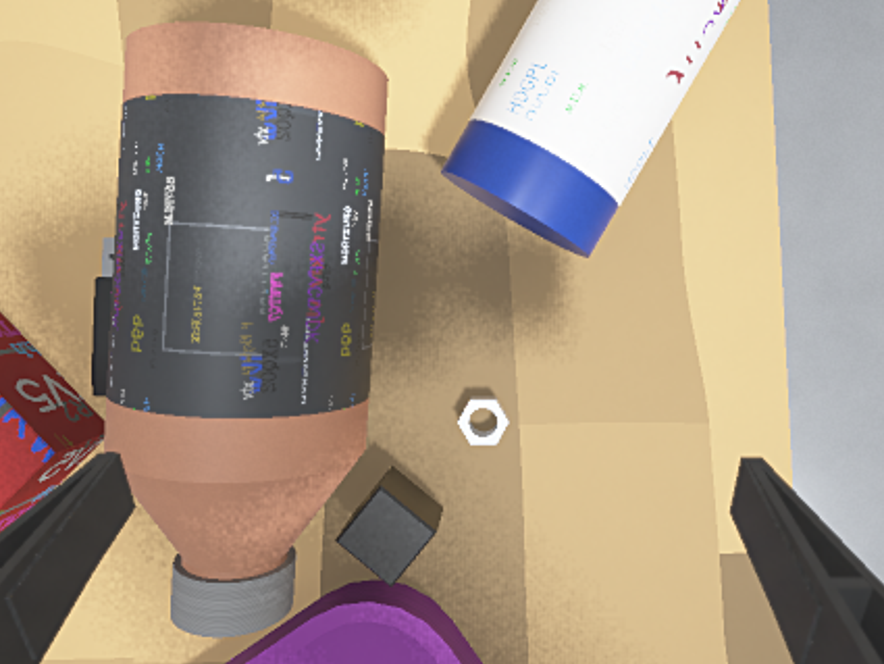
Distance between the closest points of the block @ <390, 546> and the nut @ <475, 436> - 2.2cm
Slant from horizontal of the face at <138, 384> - 24°
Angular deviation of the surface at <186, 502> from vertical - 56°
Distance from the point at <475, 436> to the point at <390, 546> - 3.8cm
